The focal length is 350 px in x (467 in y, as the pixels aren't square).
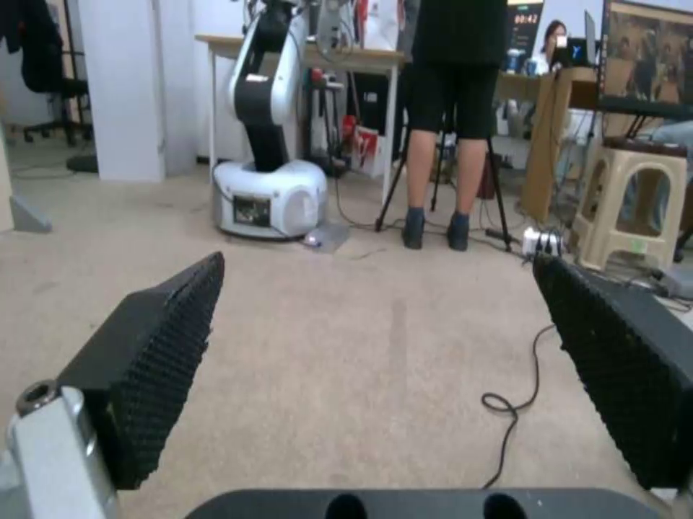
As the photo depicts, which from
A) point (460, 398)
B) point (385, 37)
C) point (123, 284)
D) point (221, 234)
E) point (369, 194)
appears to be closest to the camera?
point (460, 398)

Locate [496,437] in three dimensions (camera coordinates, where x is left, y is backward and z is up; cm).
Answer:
(-32.8, -77.1, -30.3)

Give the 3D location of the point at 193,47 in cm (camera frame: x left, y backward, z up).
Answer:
(114.4, -265.3, 116.4)

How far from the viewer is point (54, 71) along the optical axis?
295.6 centimetres

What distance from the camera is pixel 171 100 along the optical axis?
8.021ft

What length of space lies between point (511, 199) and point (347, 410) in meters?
2.38

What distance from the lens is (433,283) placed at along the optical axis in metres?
1.41

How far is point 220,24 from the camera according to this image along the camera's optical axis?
8.739ft

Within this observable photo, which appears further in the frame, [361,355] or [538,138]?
[538,138]

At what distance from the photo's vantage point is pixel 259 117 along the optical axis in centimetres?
151.4

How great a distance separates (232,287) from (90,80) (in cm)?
168.1

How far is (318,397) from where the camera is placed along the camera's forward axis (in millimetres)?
829

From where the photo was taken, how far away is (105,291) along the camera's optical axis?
3.726 feet

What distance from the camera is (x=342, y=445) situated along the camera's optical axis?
0.72m

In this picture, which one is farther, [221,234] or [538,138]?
[538,138]

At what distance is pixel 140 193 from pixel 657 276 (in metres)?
2.69

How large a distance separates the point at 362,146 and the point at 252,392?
93.39 inches

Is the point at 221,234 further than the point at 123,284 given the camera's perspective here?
Yes

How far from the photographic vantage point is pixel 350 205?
2.23 metres

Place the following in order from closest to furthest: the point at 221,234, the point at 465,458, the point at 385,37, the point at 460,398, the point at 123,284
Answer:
the point at 465,458 < the point at 460,398 < the point at 123,284 < the point at 221,234 < the point at 385,37

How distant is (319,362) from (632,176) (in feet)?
5.10

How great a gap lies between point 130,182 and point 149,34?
2.273ft

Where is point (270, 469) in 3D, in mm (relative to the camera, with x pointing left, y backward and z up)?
(143, -660, -303)
